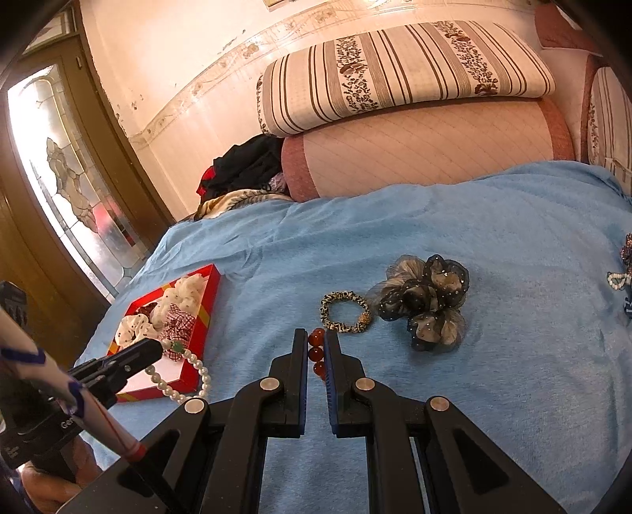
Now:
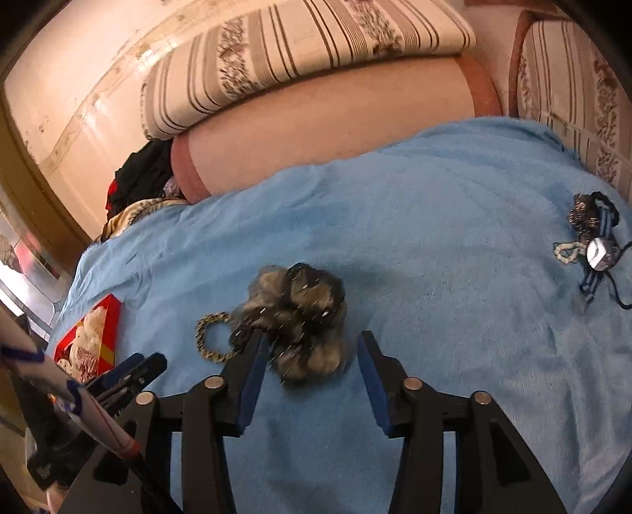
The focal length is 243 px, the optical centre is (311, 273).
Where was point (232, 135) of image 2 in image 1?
[347, 146]
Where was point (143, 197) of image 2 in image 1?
[246, 187]
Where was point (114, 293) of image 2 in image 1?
[215, 264]
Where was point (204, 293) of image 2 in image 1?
[326, 275]
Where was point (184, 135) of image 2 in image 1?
[298, 136]
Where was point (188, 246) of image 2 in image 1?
[304, 235]
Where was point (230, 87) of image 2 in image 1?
[353, 102]
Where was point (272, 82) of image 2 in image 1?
[389, 104]
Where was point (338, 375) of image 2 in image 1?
[454, 348]
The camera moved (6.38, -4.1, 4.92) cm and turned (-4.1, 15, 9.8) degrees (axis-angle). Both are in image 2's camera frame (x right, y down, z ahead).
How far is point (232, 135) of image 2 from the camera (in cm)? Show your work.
In image 1: (347, 146)
Lens distortion: too large to triangulate
Depth by eye: about 42.4 cm
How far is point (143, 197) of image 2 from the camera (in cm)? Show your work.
In image 1: (246, 187)
Lens distortion: too large to triangulate
Depth by eye: about 55.0 cm
